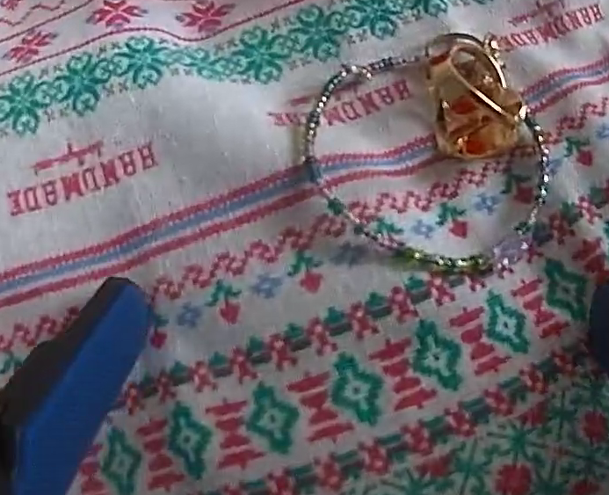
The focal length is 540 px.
How far away does the spot at pixel <381, 137> sit from the point where this was shot (inches)? Return JSON. -> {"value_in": 5.1}
2 inches: is the spot at pixel <246, 416> farther than that from the camera? Return JSON. -> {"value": true}
From where this photo was taken, how far away is the spot at pixel <96, 97> (inches)? Return JSON. -> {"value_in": 4.9}
Looking at this photo, what's the depth of the spot at pixel <206, 408> (inches)? Return JSON. -> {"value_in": 4.1}
Could you estimate how far the spot at pixel <529, 158> is from the camera (inches)? Return JSON. -> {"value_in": 4.8}
How far is the spot at pixel <126, 45> from me, looking through this camera (inches)? Return JSON. -> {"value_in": 5.1}
How far off is the spot at pixel <380, 252> from whoever took this picture (inches)? Return JSON. -> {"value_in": 4.6}
How much is the distance from the spot at pixel <381, 137> to the spot at pixel <96, 97> (inches)? Return JSON. -> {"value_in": 2.9}
